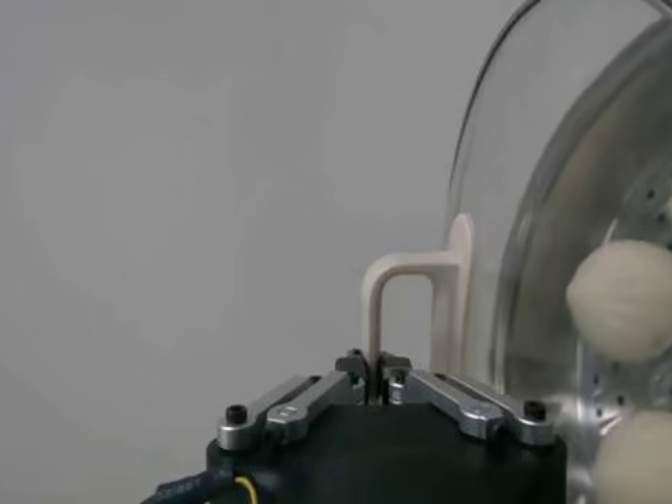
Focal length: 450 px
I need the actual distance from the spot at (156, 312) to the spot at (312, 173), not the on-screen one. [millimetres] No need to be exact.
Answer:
~260 millimeters
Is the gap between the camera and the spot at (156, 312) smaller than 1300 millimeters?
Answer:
yes
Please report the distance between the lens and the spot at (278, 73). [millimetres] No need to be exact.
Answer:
~506 millimeters
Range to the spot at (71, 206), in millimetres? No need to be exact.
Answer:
~536 millimeters
